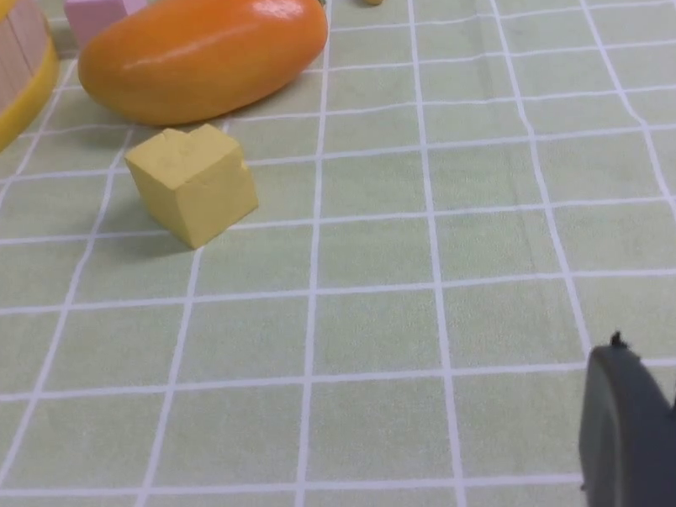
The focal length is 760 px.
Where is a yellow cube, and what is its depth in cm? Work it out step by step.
Location: (190, 171)
Opposite edges: (167, 130), (223, 230)
Size in pixels = sqrt((223 - 167)^2 + (230 - 130)^2) = 115 px
Real size ≈ 4.9 cm
Depth = focal length * real size / size in pixels = 760 * 4.9 / 115 = 32.4 cm
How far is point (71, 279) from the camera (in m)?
0.315
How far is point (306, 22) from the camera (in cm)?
37.8
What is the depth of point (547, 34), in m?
0.413
